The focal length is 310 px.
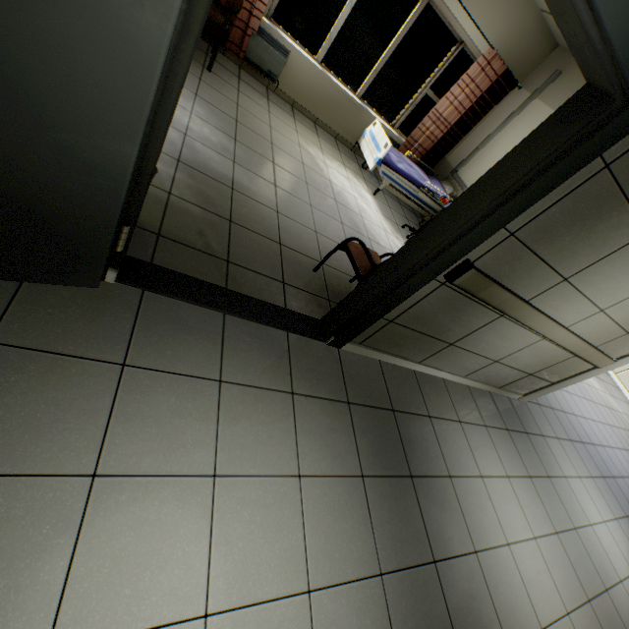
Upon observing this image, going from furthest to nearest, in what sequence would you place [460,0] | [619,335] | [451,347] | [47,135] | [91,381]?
[460,0] → [619,335] → [451,347] → [91,381] → [47,135]

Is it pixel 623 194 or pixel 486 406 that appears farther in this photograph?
pixel 486 406

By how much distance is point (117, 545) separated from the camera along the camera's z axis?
1197 millimetres

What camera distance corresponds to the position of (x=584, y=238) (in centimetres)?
196

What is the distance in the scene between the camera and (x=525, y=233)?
1869mm

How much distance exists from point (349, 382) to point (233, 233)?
1.56 m

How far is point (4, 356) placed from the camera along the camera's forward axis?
1.31 m

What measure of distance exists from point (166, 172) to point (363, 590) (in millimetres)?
3130

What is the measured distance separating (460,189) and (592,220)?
4948 millimetres

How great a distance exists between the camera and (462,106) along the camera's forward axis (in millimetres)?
5801

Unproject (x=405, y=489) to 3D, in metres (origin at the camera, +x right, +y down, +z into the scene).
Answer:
(0.64, 1.24, 2.22)

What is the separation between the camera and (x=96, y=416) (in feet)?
4.54

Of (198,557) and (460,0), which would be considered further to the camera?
(460,0)

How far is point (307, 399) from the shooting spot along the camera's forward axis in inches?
84.3

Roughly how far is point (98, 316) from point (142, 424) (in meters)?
0.60

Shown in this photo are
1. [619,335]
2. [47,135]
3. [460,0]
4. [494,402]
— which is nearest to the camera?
[47,135]

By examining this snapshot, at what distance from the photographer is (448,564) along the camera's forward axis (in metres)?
2.09

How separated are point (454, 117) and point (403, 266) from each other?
5628mm

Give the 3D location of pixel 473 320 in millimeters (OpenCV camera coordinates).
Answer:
(1311, 53, 2598)

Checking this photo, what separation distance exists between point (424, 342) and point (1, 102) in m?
2.80

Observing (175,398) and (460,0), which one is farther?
(460,0)

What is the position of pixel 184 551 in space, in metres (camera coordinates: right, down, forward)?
(-0.54, 0.99, 1.31)

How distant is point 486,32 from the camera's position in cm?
512
